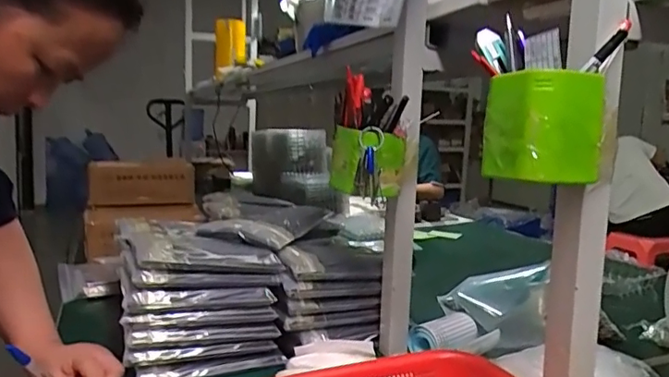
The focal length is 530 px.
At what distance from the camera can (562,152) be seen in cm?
38.7

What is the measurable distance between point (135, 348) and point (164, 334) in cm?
3.6

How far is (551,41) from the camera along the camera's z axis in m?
0.430

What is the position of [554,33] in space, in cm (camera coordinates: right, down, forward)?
(17.8, -12.5, 43.0)

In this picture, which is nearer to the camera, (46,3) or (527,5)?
(46,3)

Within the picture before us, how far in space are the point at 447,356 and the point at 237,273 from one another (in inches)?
11.72

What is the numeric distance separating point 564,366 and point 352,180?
0.308 meters

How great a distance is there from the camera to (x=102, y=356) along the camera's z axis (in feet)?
2.112

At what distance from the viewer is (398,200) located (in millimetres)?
704

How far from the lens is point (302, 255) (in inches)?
29.45

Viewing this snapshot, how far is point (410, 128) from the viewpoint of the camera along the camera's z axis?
2.254 feet

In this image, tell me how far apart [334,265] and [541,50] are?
0.415m

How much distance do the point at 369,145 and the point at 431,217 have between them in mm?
1281

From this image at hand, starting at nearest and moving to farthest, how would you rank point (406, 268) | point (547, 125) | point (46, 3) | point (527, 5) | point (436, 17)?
point (547, 125) → point (46, 3) → point (527, 5) → point (436, 17) → point (406, 268)

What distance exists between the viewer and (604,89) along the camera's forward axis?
0.398m

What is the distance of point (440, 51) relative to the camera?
2.354ft

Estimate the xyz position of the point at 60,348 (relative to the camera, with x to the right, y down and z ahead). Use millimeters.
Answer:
(-341, 200, 664)

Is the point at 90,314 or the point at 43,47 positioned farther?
the point at 90,314

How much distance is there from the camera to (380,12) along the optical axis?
687 mm

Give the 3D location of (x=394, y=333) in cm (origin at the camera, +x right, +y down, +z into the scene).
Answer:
(8.6, 20.8, 76.7)

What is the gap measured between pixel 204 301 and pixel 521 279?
48.4 cm

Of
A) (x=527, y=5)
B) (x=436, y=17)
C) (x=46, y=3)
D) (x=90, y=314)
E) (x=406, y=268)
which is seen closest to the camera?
(x=46, y=3)

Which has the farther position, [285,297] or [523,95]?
[285,297]
